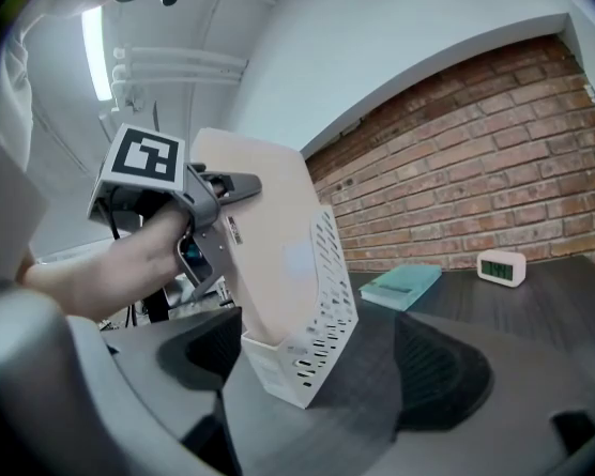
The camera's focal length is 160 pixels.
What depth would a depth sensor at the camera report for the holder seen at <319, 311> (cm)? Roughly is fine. That's 29 cm.
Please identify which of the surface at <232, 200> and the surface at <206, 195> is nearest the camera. I'd say the surface at <206, 195>.
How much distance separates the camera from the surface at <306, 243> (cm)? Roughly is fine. The depth is 30 cm.
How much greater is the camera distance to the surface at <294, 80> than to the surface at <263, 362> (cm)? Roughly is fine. My estimate is 45 cm.
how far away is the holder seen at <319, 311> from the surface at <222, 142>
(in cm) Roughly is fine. About 33 cm.
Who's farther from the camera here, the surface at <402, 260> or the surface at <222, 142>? I'd go with the surface at <402, 260>.
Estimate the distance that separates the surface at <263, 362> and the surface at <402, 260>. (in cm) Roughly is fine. That's roughly 62 cm.
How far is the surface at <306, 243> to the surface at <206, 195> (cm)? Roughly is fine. Looks like 19 cm.
